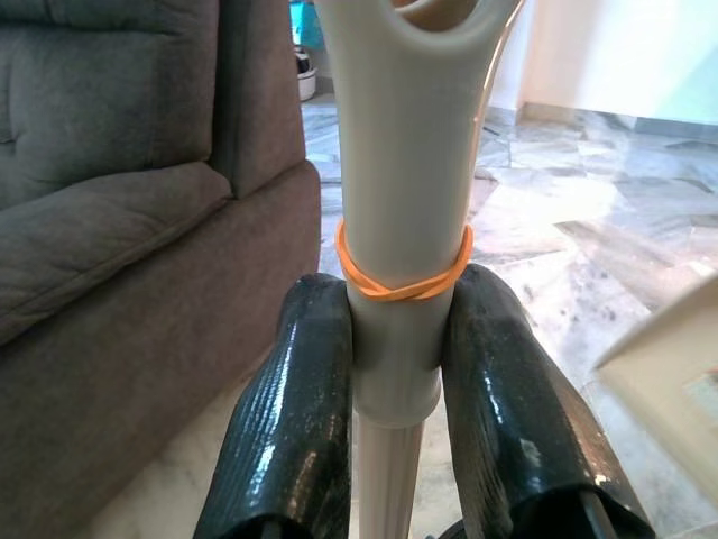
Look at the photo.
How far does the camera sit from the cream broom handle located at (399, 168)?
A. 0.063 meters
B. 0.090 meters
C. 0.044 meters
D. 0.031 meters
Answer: A.
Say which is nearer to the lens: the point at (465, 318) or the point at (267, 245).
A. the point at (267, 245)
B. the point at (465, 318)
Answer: B.
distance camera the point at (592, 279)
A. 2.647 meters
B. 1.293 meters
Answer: B.
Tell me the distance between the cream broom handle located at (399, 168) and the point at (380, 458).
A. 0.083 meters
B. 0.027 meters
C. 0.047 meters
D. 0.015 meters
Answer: A.
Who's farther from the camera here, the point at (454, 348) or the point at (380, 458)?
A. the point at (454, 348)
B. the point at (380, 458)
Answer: B.
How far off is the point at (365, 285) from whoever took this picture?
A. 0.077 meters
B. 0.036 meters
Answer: A.
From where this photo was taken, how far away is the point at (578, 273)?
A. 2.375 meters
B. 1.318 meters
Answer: B.
